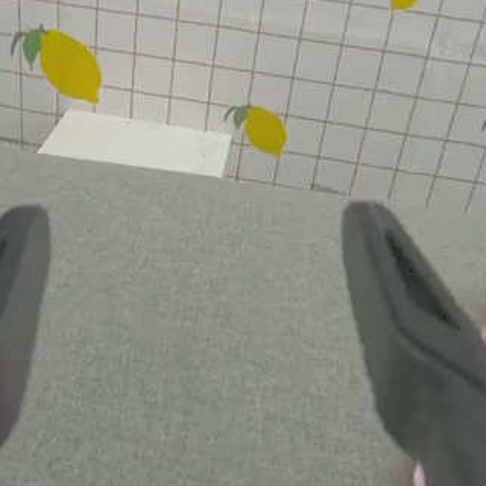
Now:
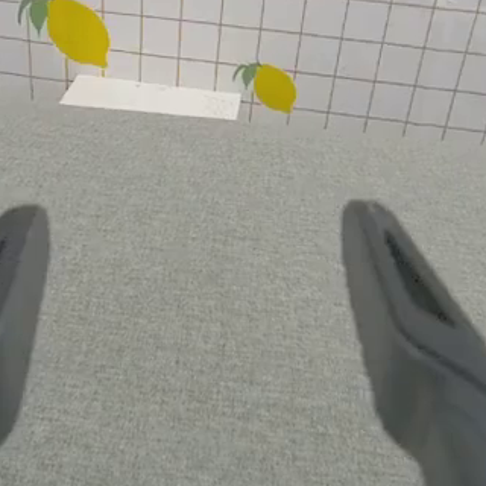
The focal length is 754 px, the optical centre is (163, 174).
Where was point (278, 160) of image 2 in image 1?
[258, 225]
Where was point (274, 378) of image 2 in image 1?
[237, 472]
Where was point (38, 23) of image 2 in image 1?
[31, 57]
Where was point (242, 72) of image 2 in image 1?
[233, 113]
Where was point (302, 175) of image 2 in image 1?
[281, 243]
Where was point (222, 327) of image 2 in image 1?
[188, 412]
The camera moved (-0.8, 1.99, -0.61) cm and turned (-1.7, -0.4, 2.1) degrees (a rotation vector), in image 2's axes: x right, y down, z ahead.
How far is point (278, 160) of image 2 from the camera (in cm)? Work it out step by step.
In image 1: (258, 225)
Lens distortion: small
Without the rotation = (258, 225) rotated by (1.7, 0.4, -2.1) degrees = (265, 199)
Shift in y = 199 - 160 = 39 px
Pixels from centre = 199 - 174 = 25 px
Depth = (focal length · move down - pixels from centre · move ahead) / shift = (754 · 1.99 - 25 · (-0.61)) / 39 = (1500.46 - (-15.25)) / 39 = 1515.71 / 39 = 38.9 cm
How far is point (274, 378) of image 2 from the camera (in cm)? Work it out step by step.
In image 1: (237, 472)
Lens distortion: small
Without the rotation = (237, 472) rotated by (1.7, 0.4, -2.1) degrees = (252, 444)
Shift in y = 444 - 378 = 66 px
Pixels from centre = 444 - 174 = 270 px
Depth = (focal length · move down - pixels from centre · move ahead) / shift = (754 · 1.99 - 270 · (-0.61)) / 66 = (1500.46 - (-164.7)) / 66 = 1665.16 / 66 = 25.2 cm
